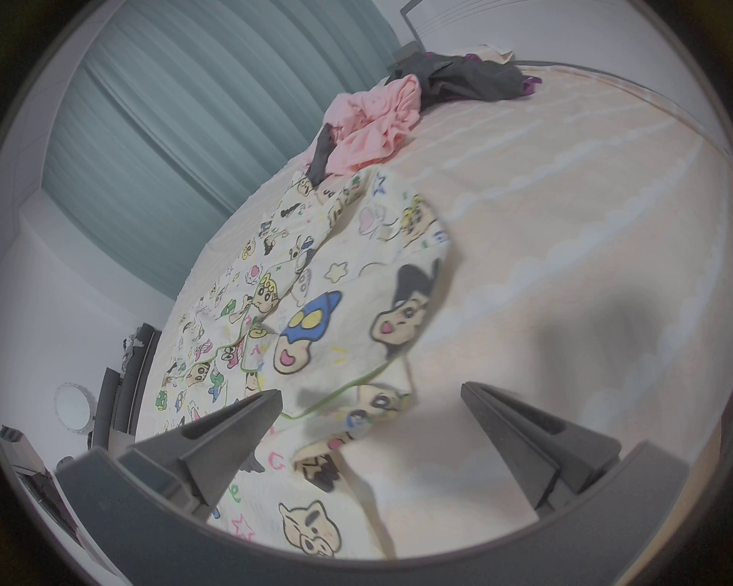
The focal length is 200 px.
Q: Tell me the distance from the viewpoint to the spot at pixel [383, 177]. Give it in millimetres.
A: 165 mm
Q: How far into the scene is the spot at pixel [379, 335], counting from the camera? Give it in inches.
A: 3.9 in
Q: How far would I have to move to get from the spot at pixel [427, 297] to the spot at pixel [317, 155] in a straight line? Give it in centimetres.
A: 39.7 cm
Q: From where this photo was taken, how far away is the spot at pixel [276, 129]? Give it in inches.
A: 40.9 in
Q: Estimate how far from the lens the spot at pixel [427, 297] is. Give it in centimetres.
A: 10.1 cm
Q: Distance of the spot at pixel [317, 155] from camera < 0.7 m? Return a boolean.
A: true
